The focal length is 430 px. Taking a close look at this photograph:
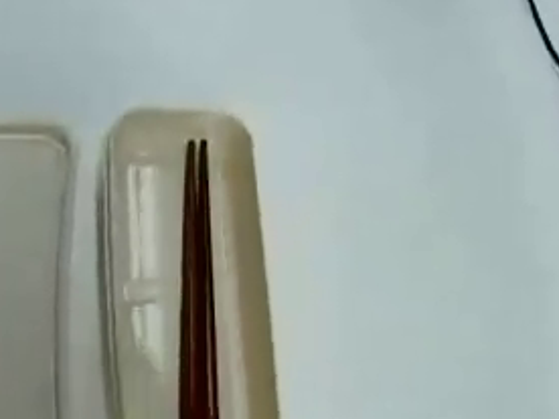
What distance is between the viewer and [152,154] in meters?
0.158

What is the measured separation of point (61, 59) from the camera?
0.535 feet

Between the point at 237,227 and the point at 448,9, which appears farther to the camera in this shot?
the point at 448,9

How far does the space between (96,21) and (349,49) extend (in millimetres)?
135

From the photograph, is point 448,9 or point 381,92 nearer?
point 381,92

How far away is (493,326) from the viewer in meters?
0.208

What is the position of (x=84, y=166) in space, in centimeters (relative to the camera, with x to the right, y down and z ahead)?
(-7.3, -1.8, 15.1)

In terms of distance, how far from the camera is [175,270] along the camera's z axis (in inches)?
5.71

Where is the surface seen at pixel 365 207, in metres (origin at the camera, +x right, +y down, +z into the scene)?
(0.040, -0.002, 0.196)

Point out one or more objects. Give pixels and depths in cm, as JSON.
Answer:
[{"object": "cutlery case", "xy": [146, 298], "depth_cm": 13.8}]

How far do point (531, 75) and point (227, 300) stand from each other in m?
0.346

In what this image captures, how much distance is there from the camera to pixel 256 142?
7.25 inches

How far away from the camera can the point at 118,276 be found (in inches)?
5.53

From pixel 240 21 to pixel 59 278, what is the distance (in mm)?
154

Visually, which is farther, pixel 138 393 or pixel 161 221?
pixel 161 221

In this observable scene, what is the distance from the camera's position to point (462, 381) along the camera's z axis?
18.8cm

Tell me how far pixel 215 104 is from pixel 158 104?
25mm

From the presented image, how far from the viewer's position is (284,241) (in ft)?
0.569
